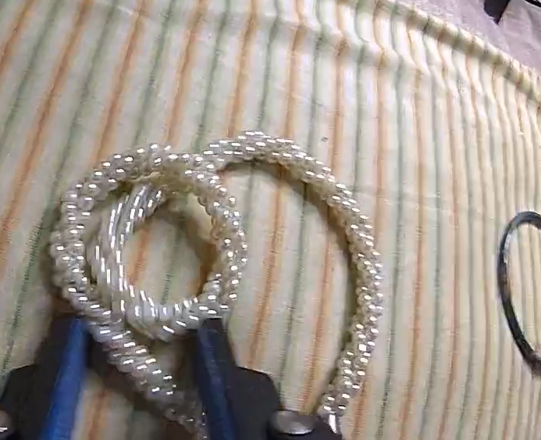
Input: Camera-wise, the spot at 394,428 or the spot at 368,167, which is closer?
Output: The spot at 394,428
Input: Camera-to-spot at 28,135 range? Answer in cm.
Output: 11.7 cm
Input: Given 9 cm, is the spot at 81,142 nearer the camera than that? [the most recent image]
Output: No
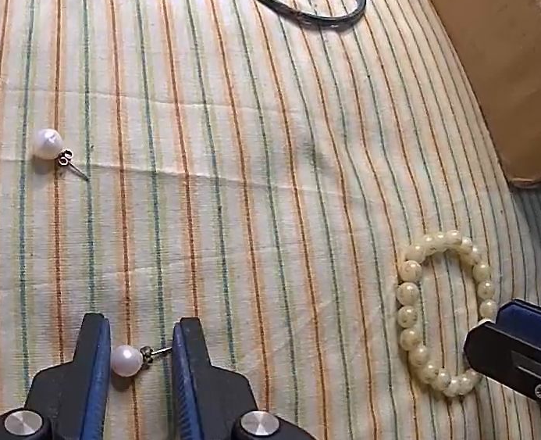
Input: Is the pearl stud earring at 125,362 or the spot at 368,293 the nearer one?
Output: The pearl stud earring at 125,362
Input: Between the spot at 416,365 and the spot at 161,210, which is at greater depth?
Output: The spot at 416,365
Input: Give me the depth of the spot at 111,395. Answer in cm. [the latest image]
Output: 11.4 cm
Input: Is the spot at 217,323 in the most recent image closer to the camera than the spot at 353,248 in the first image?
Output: Yes
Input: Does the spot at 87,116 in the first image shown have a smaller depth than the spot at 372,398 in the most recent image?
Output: Yes
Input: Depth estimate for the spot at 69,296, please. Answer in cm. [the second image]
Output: 11.6 cm
